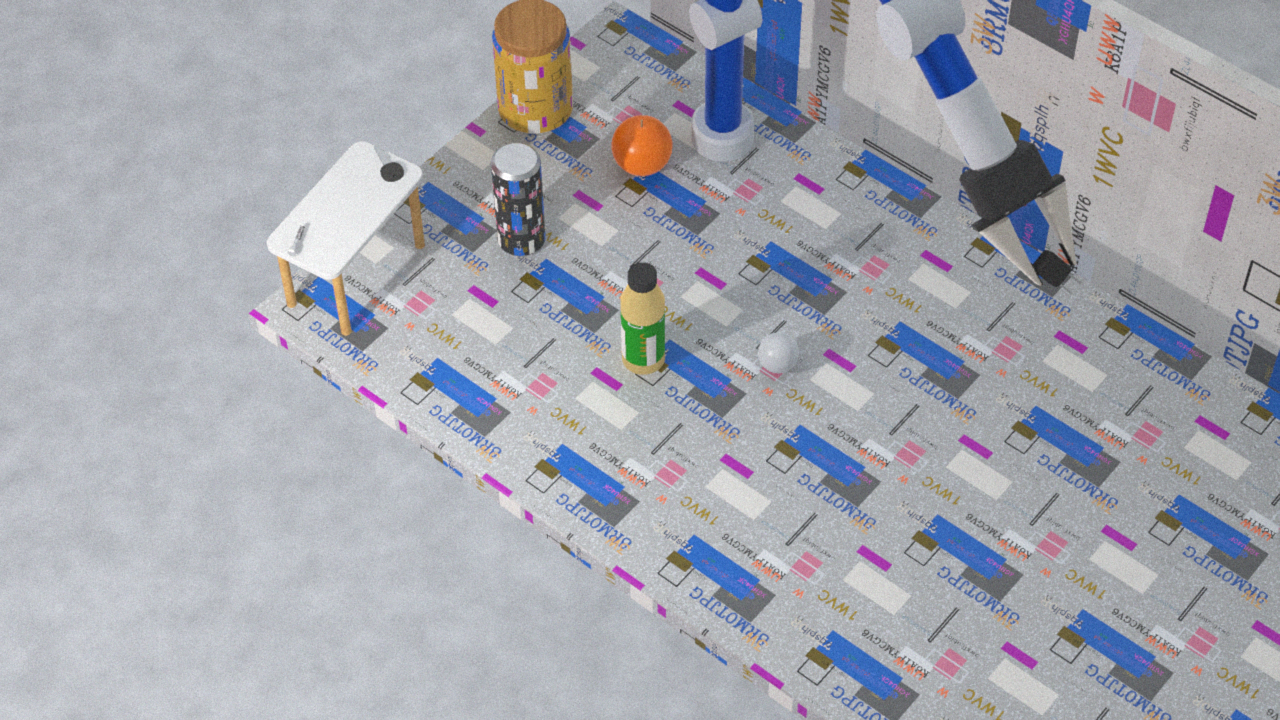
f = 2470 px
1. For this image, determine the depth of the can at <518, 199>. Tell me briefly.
2.63 m from the camera.
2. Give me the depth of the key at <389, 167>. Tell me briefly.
It's 2.63 m away.
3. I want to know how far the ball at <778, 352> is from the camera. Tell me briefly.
It's about 2.58 m away.
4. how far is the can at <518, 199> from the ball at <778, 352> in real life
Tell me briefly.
0.32 m
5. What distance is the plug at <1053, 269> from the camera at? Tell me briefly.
The camera is 2.25 m from the plug at <1053, 269>.
